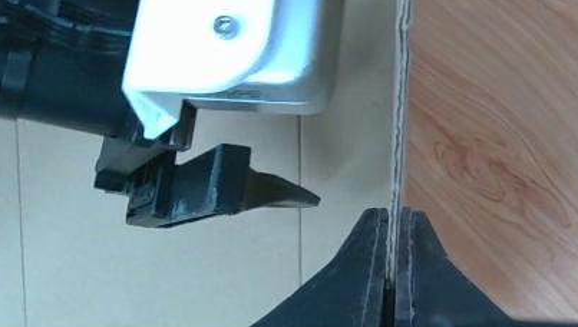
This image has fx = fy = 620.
(1) For this image, determine the depth of the point at (245, 244). Use centimetres. Digits only.
Solution: 36.6
(2) The point at (135, 301) farther than the point at (552, 245) by, in centimetres? Digits only.
Solution: 8.3
(3) Determine whether the point at (103, 323) is positioned farther from the camera than the point at (418, 42).
Solution: Yes
(4) please estimate depth for the point at (419, 48)
Use centimetres. Digits only.
Solution: 32.5
(5) Give the depth of the point at (306, 118) relative to the camera. Use centimetres. Digits only.
Solution: 34.7
